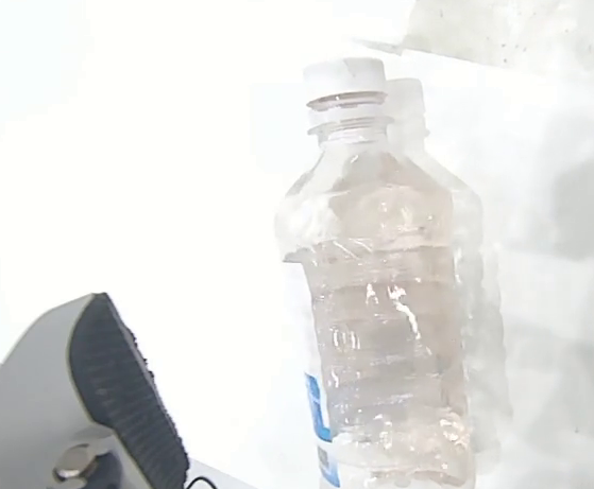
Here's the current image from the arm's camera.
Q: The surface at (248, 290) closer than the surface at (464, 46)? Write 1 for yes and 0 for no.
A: 0
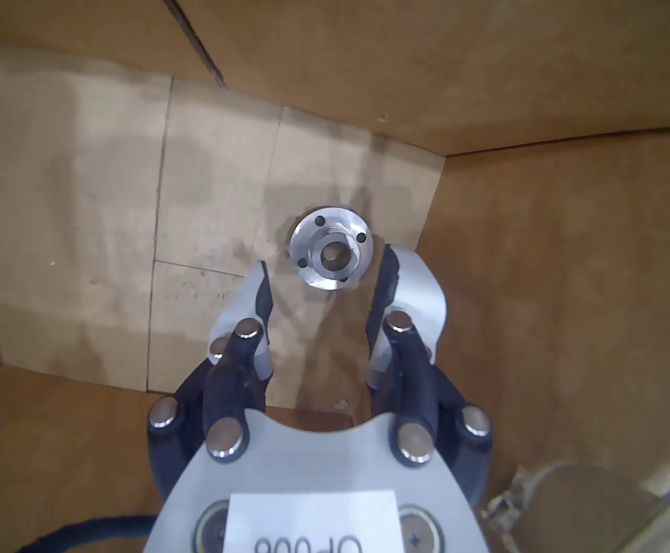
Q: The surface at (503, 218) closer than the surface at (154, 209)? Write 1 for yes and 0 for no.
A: 1
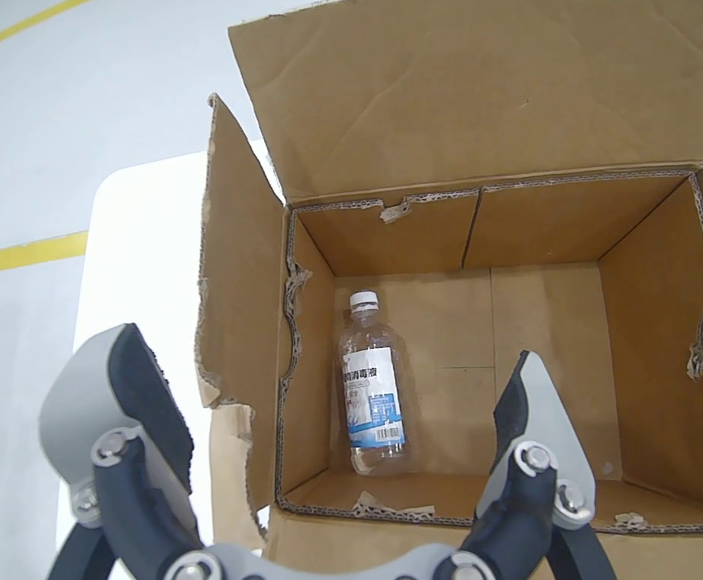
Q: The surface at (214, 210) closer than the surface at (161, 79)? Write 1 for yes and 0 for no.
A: 1
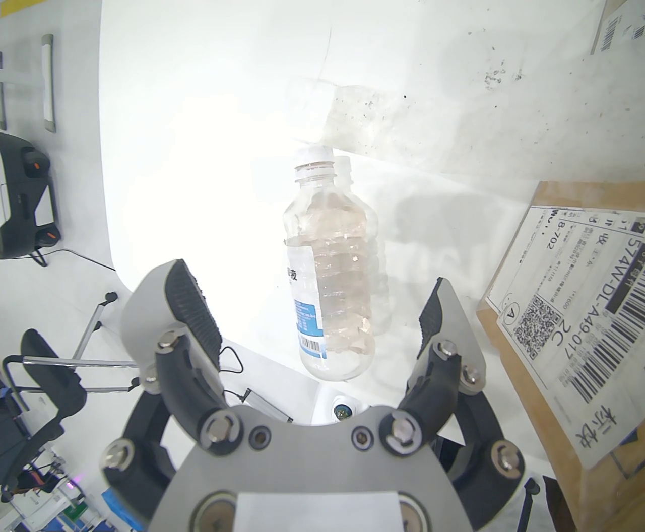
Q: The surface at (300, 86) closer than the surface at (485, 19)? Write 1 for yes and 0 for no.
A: 0
